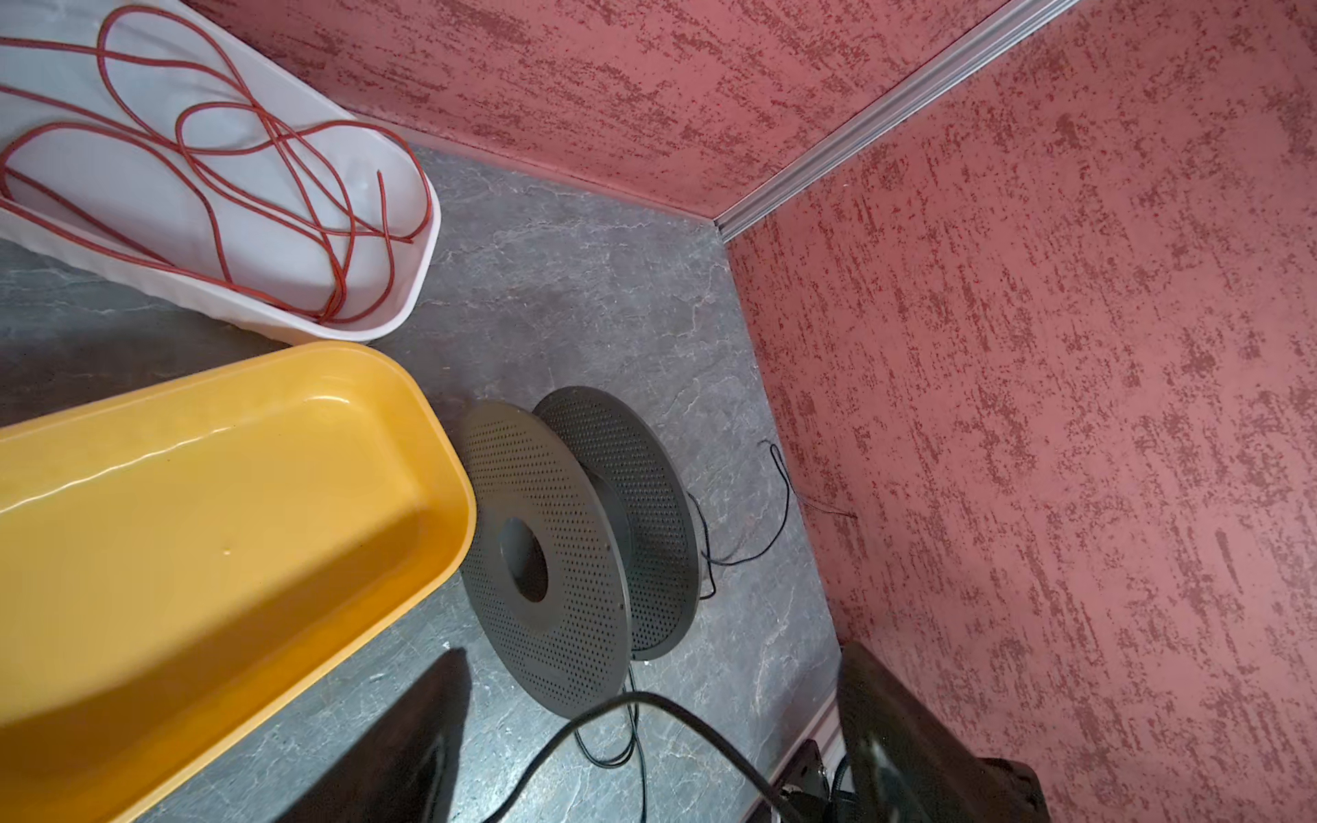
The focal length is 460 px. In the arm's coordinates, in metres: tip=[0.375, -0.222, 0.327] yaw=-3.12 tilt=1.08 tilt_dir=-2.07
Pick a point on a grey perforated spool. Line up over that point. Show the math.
Grey perforated spool: at (549, 549)
Going straight down, the gripper lands at: (349, 645)
Offset right in the image ≈ 0.080 m
Offset up in the image ≈ 0.048 m
Image right, in the arm's axes = (cos(yaw), sin(yaw)) = (cos(-3.12), sin(-3.12)) = (-1.000, -0.022)
Image up, in the arm's axes = (-sin(yaw), cos(yaw)) = (0.022, -1.000)
Move = offset right × image right + offset up × image up = 0.080 × (-1.000, -0.022) + 0.048 × (0.022, -1.000) = (-0.079, -0.050) m
Target = tip + move = (0.375, -0.222) + (-0.079, -0.050) = (0.296, -0.272) m
Distance to move = √((-0.079)² + (-0.050)²) = 0.093 m
Already lined up (within 0.02 m)? 0.093 ≥ 0.02, so no
